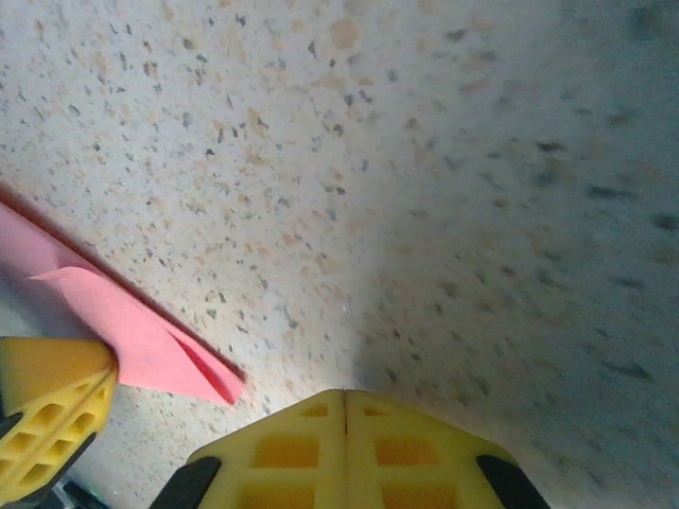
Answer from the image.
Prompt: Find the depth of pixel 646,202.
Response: 4.8 cm

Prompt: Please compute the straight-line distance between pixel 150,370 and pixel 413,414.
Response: 12.4 cm

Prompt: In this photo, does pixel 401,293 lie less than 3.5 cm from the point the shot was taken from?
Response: no

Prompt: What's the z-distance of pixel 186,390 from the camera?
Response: 15.0 cm

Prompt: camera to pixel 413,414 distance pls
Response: 7.8 cm

